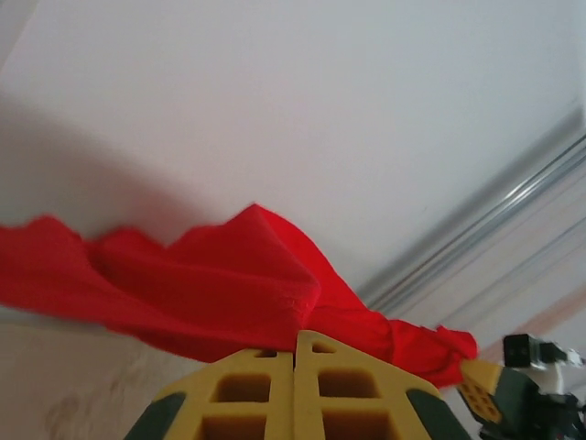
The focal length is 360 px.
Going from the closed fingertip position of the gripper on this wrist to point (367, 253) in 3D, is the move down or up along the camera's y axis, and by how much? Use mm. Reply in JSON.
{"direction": "down", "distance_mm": 60}

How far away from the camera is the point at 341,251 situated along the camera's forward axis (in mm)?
890

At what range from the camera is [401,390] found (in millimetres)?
63

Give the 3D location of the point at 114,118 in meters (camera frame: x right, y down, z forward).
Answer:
(-0.242, -0.137, 0.491)

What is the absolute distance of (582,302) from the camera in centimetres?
71.9

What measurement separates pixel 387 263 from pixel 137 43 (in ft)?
2.667

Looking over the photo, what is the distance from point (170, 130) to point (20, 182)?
225mm

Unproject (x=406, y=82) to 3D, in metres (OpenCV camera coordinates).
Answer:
(0.205, -0.236, 0.618)

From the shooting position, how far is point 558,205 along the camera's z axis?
0.799m

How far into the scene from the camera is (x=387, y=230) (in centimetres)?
89.7

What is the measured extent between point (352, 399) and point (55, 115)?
1.770ft

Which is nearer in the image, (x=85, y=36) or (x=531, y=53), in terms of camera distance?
(x=85, y=36)

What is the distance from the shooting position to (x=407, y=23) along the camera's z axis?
54.7cm

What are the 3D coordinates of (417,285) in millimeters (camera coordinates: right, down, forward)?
(341, 181, 949)

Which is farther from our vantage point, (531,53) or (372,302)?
(372,302)

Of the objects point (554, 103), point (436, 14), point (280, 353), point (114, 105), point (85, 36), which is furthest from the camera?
point (554, 103)

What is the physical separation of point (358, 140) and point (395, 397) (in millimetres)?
642

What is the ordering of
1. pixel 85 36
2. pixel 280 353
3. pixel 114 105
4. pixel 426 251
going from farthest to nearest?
pixel 426 251 > pixel 114 105 > pixel 85 36 > pixel 280 353

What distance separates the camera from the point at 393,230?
0.907m

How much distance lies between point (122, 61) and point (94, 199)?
225 mm

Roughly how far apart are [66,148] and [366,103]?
18.67 inches

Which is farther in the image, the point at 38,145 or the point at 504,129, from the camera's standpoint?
the point at 504,129

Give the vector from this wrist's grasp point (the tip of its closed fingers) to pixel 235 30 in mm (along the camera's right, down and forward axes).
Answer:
(-72, -281, 375)

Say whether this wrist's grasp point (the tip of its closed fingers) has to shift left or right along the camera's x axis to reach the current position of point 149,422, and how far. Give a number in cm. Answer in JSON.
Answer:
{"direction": "left", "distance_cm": 2.3}

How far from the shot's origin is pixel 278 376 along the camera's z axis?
69mm

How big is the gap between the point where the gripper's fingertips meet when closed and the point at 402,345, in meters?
0.362

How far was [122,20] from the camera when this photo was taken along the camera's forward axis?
0.420 meters
